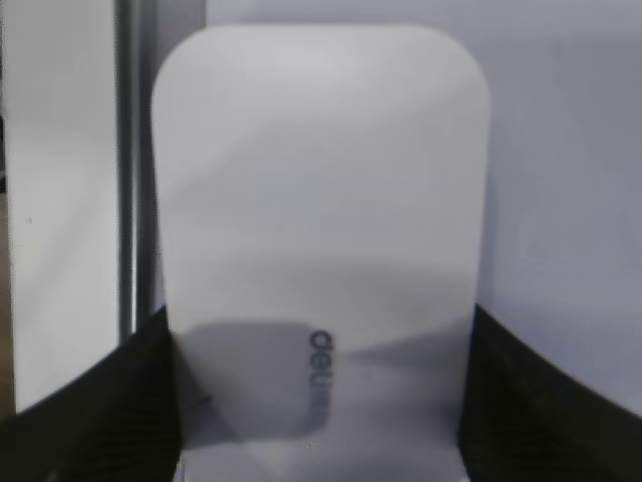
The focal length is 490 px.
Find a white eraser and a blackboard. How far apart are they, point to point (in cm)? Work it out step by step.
White eraser: at (321, 181), depth ≈ 8.9 cm
Blackboard: at (562, 151), depth ≈ 13.1 cm
Offset in the image plane ≈ 6.4 cm
Depth offset = 13.1 − 8.9 = 4.2 cm
Total distance = √(offset in the image plane² + depth offset²) = √(6.4² + 4.2²) = 7.7 cm
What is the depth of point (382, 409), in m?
0.102
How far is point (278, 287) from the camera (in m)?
0.094
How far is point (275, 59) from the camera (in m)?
0.083
